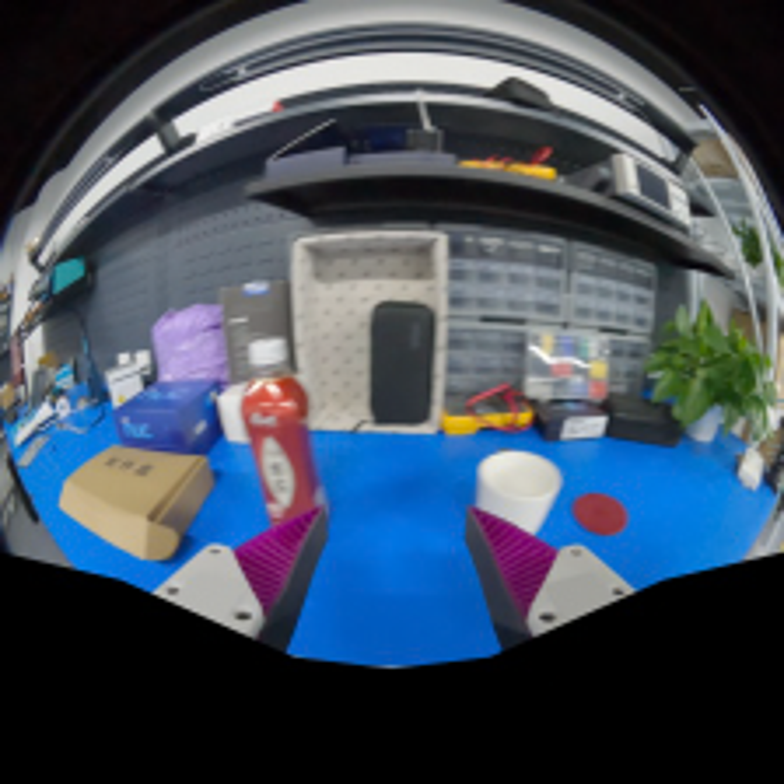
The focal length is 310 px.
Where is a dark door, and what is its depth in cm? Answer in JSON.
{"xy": [400, 365], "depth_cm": 51.4}
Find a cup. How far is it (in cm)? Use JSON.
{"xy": [516, 488], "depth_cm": 31.7}
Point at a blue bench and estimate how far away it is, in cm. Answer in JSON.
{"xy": [404, 526], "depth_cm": 33.5}
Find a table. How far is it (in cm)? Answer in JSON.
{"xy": [404, 561], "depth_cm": 28.3}
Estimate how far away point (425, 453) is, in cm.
49.1
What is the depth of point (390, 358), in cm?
51.0
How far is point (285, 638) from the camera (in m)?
0.07
